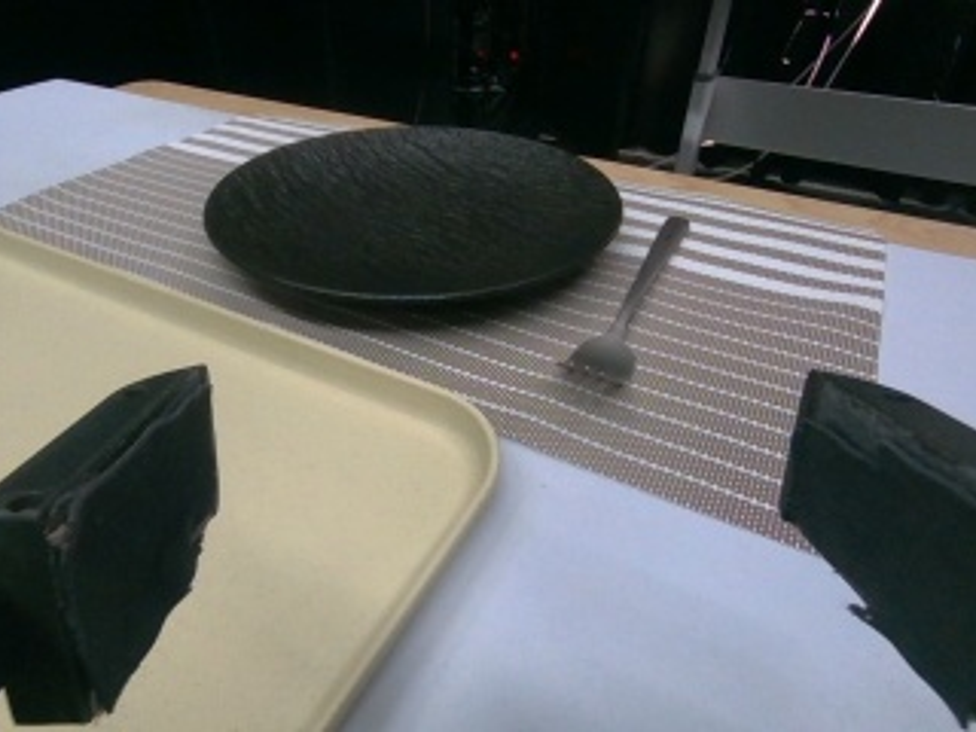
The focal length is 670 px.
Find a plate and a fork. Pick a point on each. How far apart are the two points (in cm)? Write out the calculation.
Plate: at (413, 215), depth ~ 35.2 cm
Fork: at (629, 306), depth ~ 29.3 cm
Difference in the image plane ~ 11.1 cm
Depth difference = 35.2 - 29.3 = 5.9 cm
Distance = sqrt(difference in the image plane**2 + depth difference**2) = sqrt(11.1**2 + 5.9**2) = 12.6 cm
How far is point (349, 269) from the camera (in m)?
0.304
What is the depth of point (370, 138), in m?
0.413
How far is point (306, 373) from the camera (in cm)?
25.1
